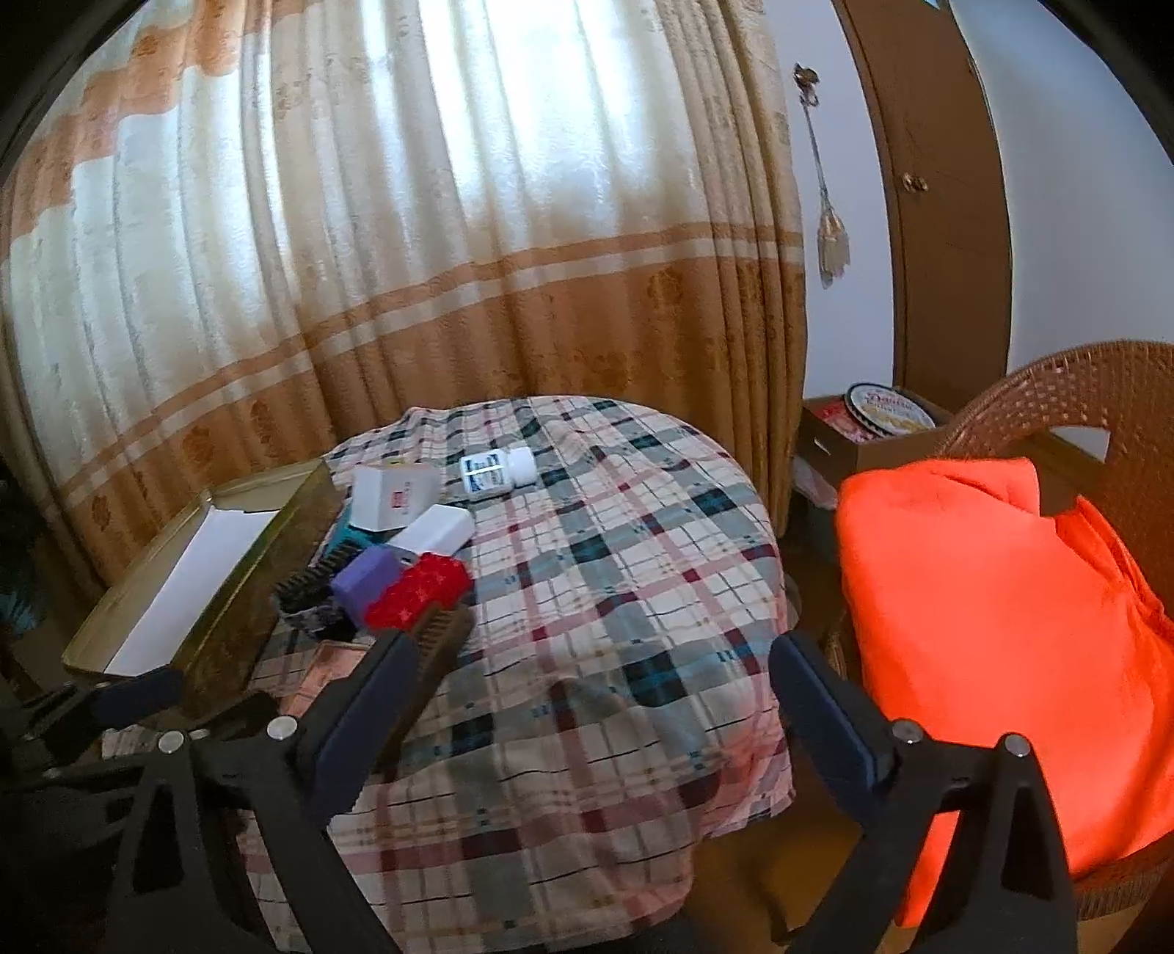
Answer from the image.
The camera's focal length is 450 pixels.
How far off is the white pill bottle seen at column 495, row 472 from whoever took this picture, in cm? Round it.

33 centimetres

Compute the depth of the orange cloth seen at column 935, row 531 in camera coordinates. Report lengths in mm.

355 millimetres

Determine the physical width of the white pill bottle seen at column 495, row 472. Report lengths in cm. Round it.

3 centimetres

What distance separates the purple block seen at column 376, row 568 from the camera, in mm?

234 millimetres

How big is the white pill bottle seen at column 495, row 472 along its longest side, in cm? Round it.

6 centimetres

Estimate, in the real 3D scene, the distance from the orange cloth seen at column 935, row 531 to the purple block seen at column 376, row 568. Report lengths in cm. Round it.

48 centimetres

